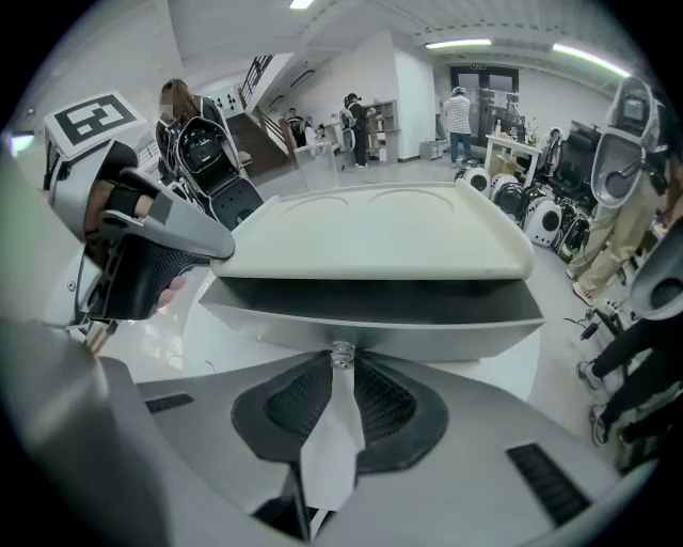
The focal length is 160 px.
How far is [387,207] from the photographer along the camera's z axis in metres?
0.141

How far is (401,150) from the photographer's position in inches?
117.88

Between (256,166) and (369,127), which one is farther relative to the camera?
(256,166)

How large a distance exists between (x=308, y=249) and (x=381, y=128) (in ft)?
13.828

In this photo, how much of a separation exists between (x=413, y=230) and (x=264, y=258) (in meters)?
0.118

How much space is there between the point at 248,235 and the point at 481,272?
200mm

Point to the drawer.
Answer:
[375, 319]

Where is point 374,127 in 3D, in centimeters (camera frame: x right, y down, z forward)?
(67.0, -328.0, 290.1)

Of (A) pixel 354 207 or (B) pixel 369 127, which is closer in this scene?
(A) pixel 354 207

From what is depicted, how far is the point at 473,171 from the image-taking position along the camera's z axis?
51.66 inches

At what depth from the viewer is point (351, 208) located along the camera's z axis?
0.493ft

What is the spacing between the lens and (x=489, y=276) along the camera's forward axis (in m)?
0.076

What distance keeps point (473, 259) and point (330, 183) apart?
0.231 metres

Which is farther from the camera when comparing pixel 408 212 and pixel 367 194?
pixel 367 194

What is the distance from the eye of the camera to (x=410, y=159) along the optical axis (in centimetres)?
327.3

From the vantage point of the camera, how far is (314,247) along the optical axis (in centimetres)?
11.6

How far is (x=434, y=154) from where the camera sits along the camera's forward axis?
125.69 inches

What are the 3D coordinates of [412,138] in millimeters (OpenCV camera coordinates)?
(1581, -3115, 2946)
